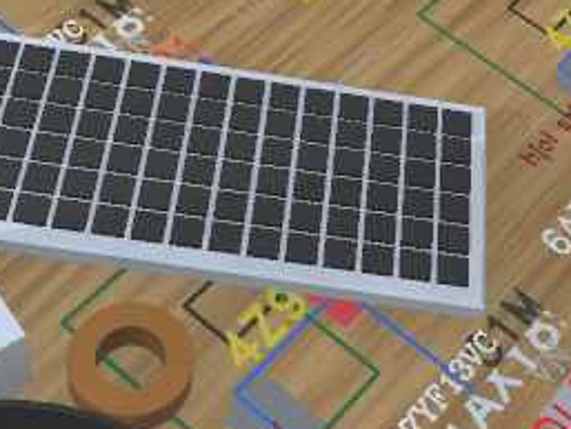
### distance camera the spot at (485, 94)
70.6 centimeters

### How far into the scene is the spot at (505, 218), counting from the camera?
65.8 centimeters

### Taking 100 centimeters as the threshold, is the keyboard seen at (63, 152) beyond it from the camera? Reply YES or NO.
NO

